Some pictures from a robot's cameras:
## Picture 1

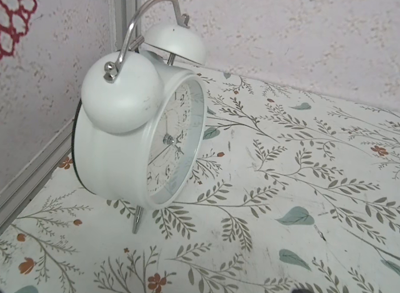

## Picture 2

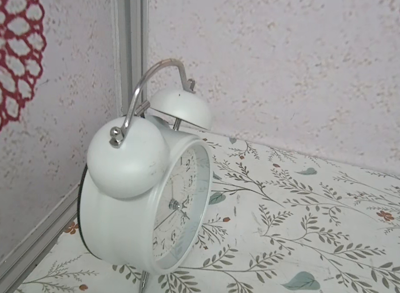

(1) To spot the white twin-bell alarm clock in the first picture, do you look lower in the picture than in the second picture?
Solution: no
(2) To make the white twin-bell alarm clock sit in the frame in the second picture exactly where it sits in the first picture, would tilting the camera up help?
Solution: no
